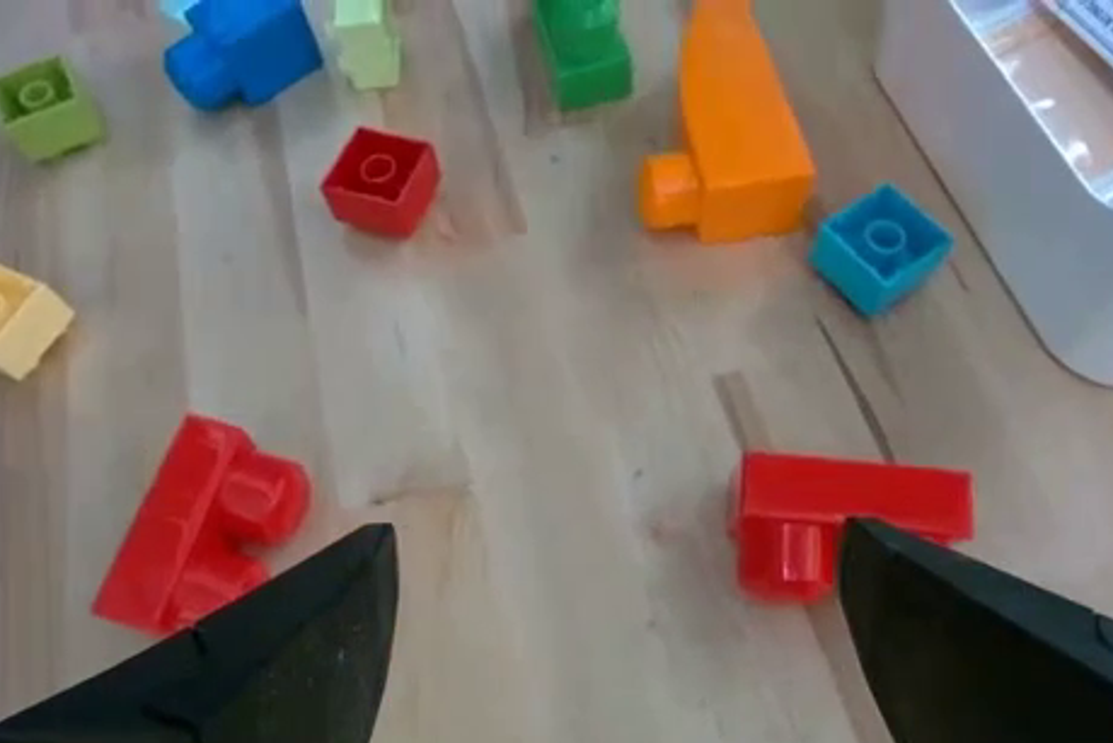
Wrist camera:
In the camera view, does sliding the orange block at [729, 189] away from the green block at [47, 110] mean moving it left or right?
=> right
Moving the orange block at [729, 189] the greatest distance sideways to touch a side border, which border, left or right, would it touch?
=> left
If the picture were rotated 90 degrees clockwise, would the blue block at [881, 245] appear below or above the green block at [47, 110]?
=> below
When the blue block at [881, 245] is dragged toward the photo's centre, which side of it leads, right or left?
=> left
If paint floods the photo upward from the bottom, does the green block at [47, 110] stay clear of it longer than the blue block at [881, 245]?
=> yes
